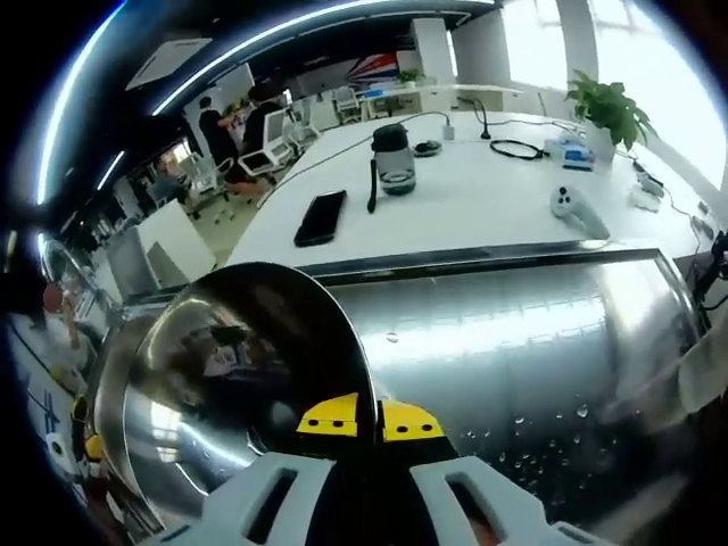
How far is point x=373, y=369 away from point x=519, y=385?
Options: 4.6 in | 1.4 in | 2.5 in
4.6 in
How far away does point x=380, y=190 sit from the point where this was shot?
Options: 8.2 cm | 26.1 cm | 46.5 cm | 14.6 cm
46.5 cm
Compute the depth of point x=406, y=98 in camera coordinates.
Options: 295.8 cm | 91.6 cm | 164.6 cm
295.8 cm
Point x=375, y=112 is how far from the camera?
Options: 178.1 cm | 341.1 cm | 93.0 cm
341.1 cm
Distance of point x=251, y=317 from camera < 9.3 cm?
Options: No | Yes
No
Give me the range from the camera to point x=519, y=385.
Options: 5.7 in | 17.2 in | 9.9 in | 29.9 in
5.7 in
